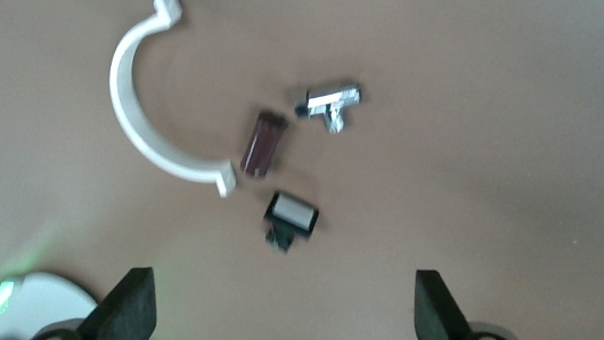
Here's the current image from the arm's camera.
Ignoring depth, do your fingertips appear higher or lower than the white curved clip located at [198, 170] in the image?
lower
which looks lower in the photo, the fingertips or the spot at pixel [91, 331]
the spot at pixel [91, 331]
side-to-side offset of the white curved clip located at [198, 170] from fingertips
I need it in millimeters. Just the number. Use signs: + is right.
-104
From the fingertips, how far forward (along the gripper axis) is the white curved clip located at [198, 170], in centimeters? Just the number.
27.9
